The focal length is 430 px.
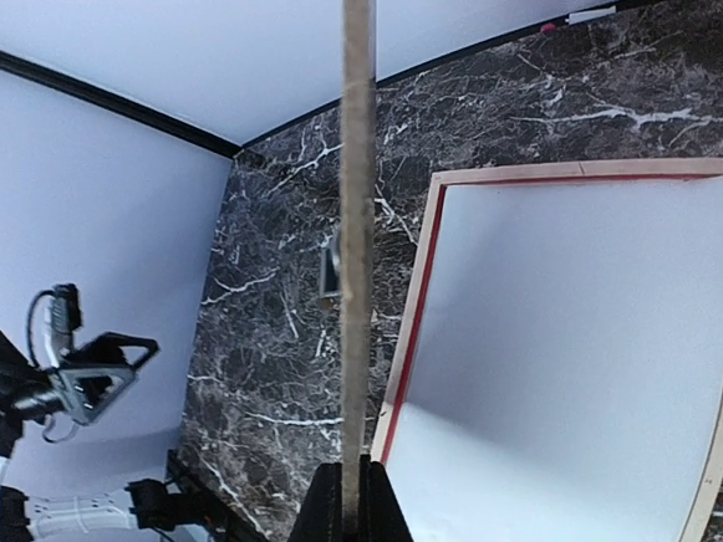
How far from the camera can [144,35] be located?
56.3 centimetres

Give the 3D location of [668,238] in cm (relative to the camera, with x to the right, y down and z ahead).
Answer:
(25.4, -2.6, 28.9)

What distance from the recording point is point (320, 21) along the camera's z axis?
20.39 inches

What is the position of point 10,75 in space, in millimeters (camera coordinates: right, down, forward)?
(-718, -401, 602)

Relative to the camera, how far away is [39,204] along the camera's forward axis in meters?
0.67

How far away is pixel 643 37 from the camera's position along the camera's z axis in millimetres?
326

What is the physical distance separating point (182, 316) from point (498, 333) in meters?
0.72

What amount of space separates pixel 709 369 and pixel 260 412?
23.14 inches

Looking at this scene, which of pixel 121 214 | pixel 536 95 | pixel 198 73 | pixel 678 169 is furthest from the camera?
pixel 121 214

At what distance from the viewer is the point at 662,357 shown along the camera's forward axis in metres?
0.28

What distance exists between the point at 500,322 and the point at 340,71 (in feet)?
1.53

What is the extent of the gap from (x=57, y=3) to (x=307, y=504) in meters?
0.77

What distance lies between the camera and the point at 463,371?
0.41 m

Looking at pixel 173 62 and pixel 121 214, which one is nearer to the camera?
pixel 173 62

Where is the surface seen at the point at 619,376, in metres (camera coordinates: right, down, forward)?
(0.211, 0.087, 0.300)

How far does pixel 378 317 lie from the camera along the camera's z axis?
50.3 cm

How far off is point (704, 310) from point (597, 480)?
0.16 meters

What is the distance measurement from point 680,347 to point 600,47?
1.017 ft

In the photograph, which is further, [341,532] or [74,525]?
[74,525]

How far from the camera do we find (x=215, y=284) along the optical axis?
2.759ft

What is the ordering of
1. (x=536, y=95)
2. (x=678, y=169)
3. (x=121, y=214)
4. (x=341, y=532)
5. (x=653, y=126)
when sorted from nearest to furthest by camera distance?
(x=341, y=532) < (x=678, y=169) < (x=653, y=126) < (x=536, y=95) < (x=121, y=214)

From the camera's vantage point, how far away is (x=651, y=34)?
0.32 meters

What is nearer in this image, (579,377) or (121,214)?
(579,377)
